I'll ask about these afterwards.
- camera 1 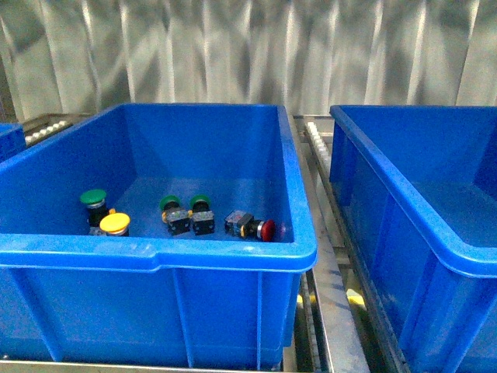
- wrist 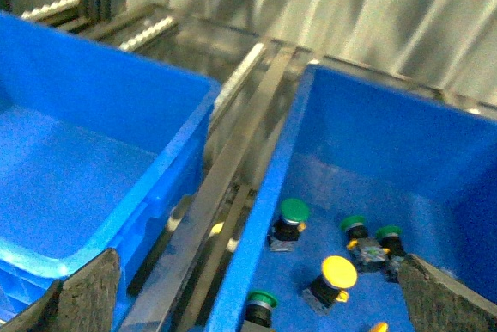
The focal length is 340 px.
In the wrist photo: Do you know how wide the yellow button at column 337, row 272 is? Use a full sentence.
Side to side, the width of the yellow button at column 337, row 272 is about 4.2 cm.

